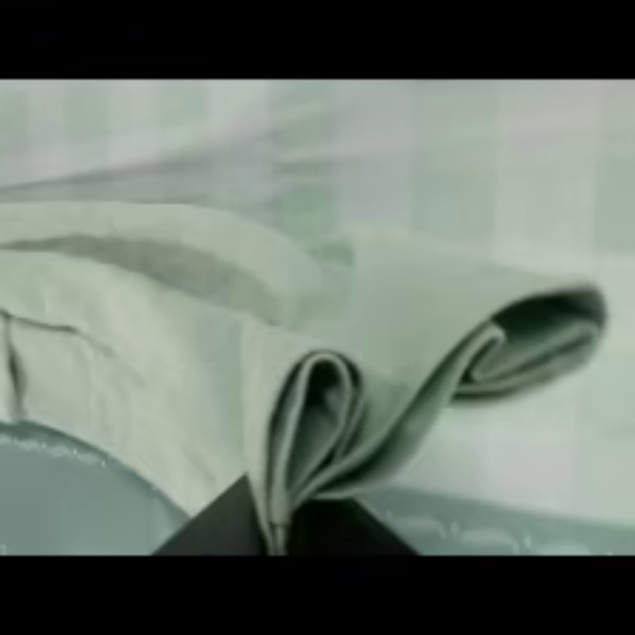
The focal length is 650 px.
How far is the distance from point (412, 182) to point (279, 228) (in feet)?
0.25

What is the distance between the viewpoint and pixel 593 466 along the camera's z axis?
291mm

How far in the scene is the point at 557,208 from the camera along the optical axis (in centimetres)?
27.8

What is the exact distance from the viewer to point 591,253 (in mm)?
274

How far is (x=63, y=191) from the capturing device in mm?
425

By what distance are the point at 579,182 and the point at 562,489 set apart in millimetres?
137

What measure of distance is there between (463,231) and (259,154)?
0.12 m

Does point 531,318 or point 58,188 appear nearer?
point 531,318

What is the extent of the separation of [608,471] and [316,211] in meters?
0.18

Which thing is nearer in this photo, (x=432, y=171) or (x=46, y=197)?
(x=432, y=171)

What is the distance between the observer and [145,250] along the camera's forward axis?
1.121 feet

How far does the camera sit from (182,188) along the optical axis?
1.241 feet

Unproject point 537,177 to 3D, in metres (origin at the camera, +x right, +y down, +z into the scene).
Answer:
(0.112, -0.075, 0.279)

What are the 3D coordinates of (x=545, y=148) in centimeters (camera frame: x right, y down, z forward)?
(11.4, -8.6, 27.5)

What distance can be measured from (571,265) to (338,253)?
0.348 feet

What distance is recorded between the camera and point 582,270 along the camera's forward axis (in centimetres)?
27.7

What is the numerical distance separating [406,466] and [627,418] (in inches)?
4.10

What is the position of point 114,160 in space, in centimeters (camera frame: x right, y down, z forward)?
(-9.9, -11.9, 40.1)

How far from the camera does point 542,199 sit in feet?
0.92

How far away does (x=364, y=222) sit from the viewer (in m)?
0.33
